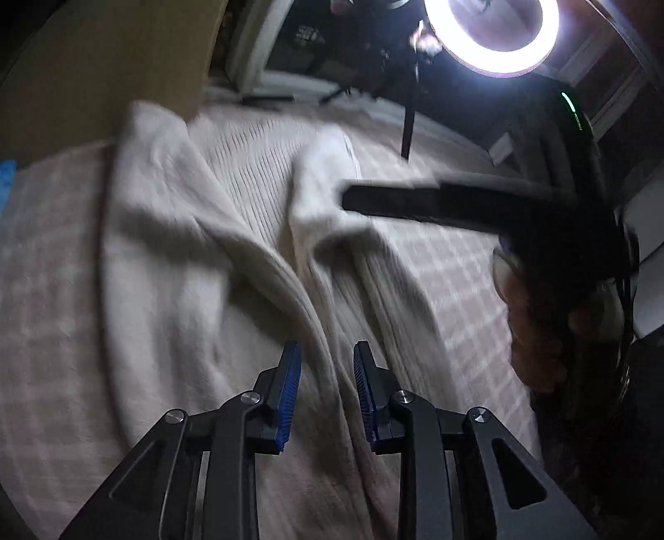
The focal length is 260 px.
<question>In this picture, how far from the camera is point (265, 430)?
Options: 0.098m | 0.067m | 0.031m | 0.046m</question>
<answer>0.067m</answer>
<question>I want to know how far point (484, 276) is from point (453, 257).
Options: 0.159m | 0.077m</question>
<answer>0.077m</answer>
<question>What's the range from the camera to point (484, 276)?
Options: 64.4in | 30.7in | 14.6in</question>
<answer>14.6in</answer>
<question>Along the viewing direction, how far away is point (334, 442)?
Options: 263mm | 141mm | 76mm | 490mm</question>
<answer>141mm</answer>
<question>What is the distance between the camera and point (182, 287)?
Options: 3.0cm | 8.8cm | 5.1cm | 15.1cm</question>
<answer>15.1cm</answer>
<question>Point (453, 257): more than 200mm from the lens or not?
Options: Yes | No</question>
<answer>Yes</answer>
